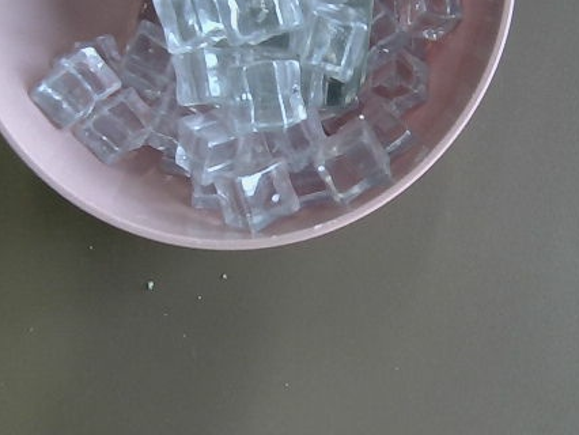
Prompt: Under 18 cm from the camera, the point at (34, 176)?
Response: no

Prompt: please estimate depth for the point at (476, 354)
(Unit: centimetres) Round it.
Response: 31

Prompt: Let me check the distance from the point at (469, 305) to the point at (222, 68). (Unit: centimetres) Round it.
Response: 17

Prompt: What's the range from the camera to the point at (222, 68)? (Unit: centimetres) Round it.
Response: 23

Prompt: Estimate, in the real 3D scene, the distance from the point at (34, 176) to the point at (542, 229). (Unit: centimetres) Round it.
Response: 26

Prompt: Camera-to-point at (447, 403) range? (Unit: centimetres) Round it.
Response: 31

